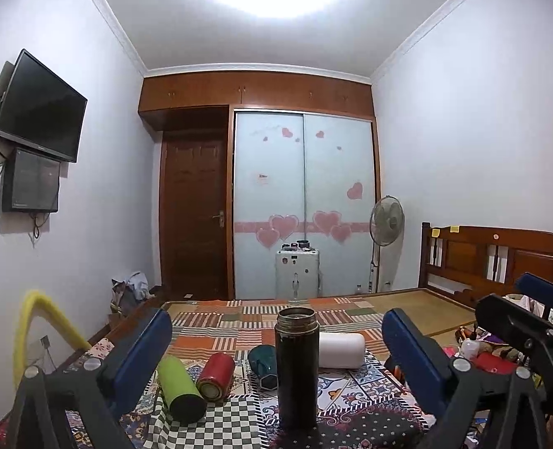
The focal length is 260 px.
Which object, pixel <435, 241> or pixel <306, 126>, has more distance to the camera? pixel <306, 126>
How much distance separates the camera from pixel <107, 84>, in m? 1.48
What is the depth value of pixel <434, 404>, in m? 0.06
Say the depth of pixel <276, 145>. Answer in m. 2.43
If you measured from the camera, would pixel <183, 175> or pixel <379, 212> be closer? pixel <379, 212>
How far apart are pixel <434, 404> and pixel <107, 84> in real space, point to point, in m? 2.33
